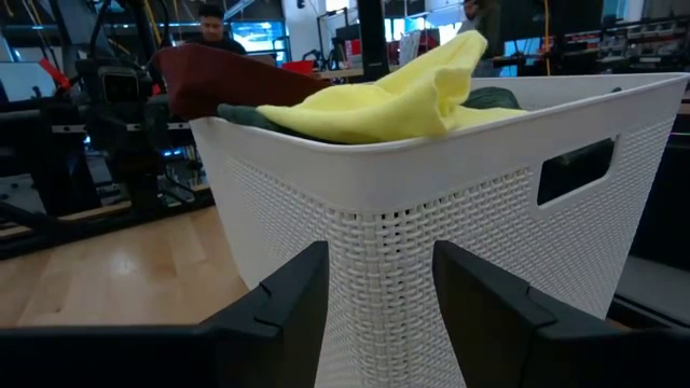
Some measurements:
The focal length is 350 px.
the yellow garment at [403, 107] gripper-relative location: 0.8 centimetres right; 4.2 centimetres up; 2.7 centimetres forward
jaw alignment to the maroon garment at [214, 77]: 10.2 centimetres left; 4.8 centimetres up
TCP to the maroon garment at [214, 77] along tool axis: 15.3 centimetres
